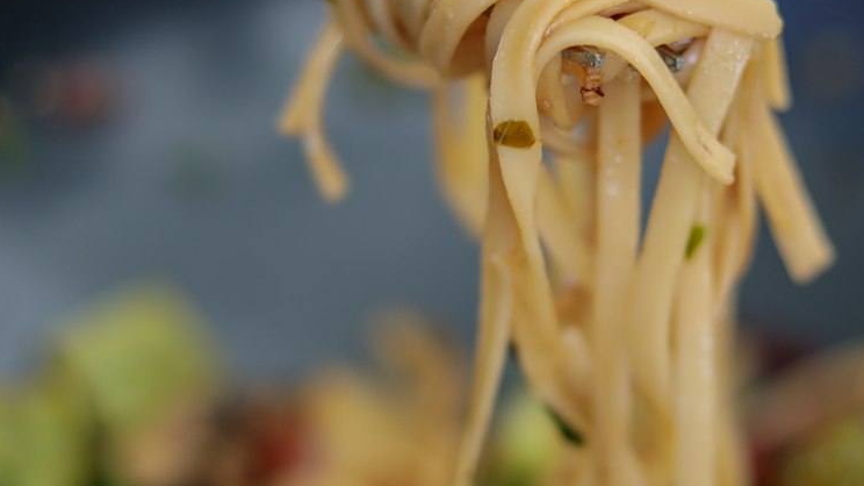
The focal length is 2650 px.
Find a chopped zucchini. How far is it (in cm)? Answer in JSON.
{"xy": [141, 358], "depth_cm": 42.5}
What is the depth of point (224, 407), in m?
0.430
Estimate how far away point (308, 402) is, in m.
0.431
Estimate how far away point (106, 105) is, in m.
0.441
